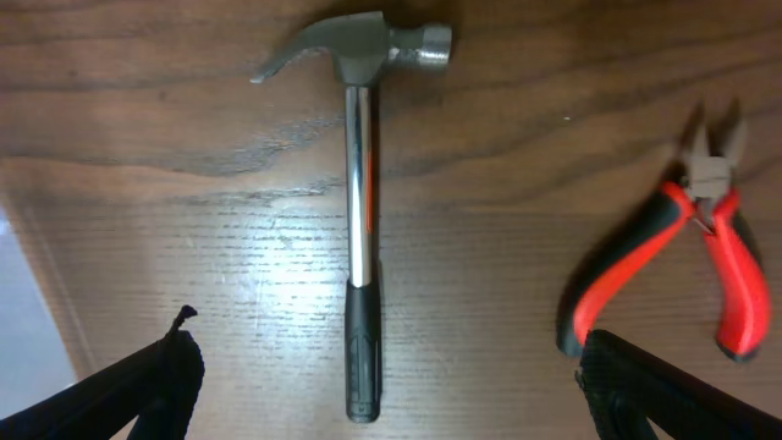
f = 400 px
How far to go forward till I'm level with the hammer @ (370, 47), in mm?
To be level with the hammer @ (370, 47), the gripper must still advance 66 mm.
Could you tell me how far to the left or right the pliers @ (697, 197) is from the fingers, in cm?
Seen from the wrist camera, the pliers @ (697, 197) is offset from the fingertips by 11.3 cm to the right.
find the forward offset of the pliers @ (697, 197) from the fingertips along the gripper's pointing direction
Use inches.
Looking down the gripper's axis, the fingertips are behind the pliers @ (697, 197) by 2.5 in.
